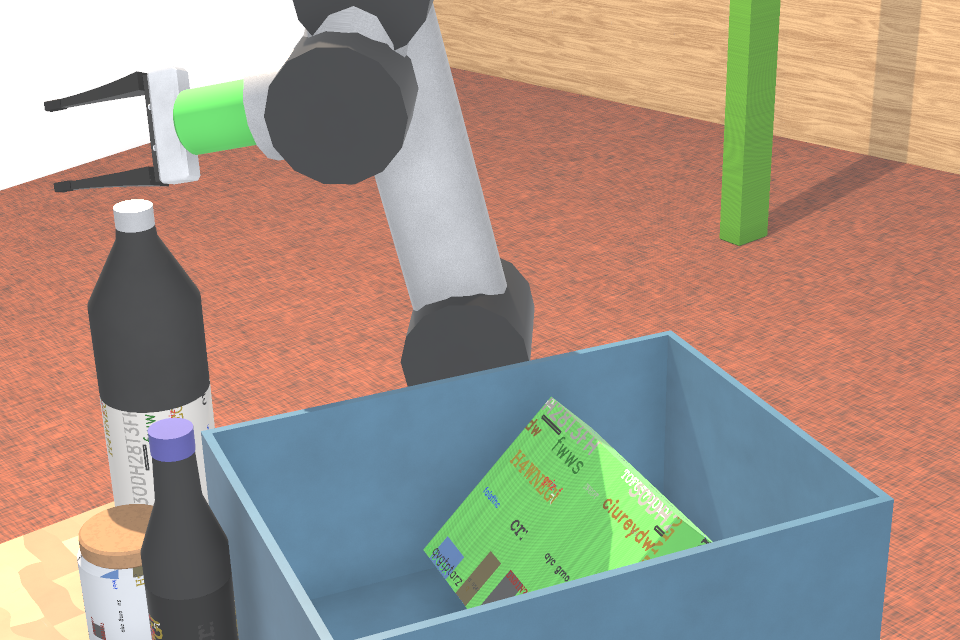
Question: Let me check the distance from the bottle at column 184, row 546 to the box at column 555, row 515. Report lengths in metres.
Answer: 0.28 metres

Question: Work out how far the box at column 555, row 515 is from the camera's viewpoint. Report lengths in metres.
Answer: 1.16 metres

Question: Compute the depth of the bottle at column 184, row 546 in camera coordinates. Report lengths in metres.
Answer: 1.06 metres

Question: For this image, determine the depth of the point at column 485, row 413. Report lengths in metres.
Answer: 1.26 metres

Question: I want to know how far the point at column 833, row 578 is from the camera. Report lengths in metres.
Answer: 1.06 metres

